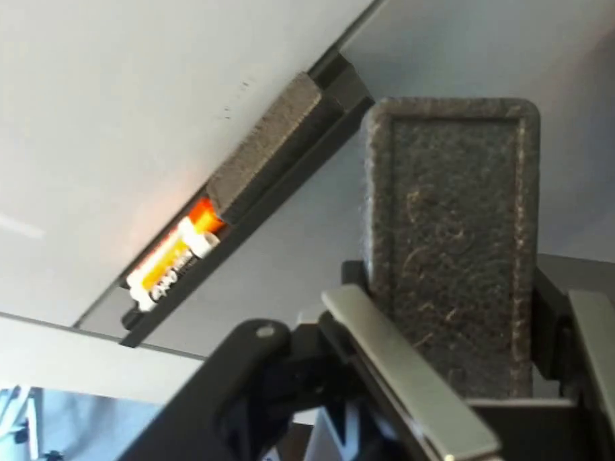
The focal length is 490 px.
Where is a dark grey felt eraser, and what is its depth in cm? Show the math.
Position in the image: (450, 146)
Edge pixels: (364, 247), (535, 248)
Span in the image = √((535 − 364)² + (248 − 247)²) = 171 px
Actual span ≈ 4.9 cm
Depth = focal length × actual span / span in the image = 490 × 4.9 / 171 = 14.0 cm
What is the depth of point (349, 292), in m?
0.135
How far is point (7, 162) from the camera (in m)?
0.435
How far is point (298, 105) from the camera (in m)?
0.400
